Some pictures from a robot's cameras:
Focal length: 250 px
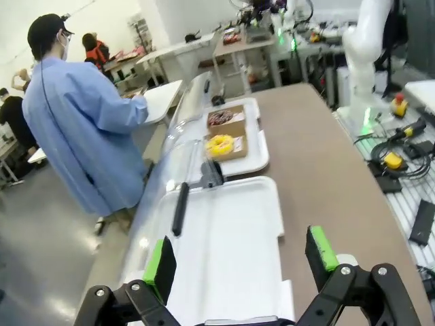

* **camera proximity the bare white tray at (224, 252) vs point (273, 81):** the bare white tray at (224, 252)
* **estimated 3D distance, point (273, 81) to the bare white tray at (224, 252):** 221 cm
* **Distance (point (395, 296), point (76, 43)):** 496 cm
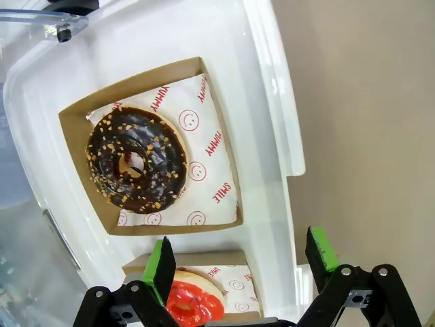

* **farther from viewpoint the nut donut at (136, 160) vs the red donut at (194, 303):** the red donut
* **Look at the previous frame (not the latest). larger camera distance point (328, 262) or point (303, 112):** point (303, 112)
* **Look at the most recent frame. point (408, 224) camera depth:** 21 cm
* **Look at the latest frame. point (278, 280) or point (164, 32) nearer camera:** point (164, 32)
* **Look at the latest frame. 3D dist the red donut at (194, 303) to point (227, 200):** 13 cm
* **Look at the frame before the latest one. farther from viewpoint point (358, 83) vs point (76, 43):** point (76, 43)
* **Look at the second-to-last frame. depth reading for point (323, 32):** 199 cm
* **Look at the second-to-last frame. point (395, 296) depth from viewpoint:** 7 cm
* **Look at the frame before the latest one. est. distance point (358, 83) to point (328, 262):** 92 cm
